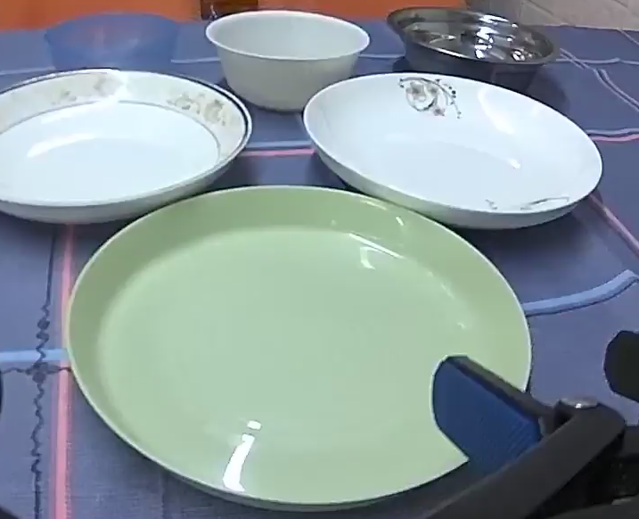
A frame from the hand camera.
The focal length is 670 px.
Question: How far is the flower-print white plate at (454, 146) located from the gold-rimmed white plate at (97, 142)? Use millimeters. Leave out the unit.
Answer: 226

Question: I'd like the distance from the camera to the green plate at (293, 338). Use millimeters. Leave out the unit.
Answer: 267

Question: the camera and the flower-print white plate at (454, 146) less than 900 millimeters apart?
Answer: yes

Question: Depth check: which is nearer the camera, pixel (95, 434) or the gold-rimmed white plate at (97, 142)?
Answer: pixel (95, 434)

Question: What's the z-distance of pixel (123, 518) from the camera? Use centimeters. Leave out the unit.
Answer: 19.2

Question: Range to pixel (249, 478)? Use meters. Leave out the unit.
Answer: 0.208

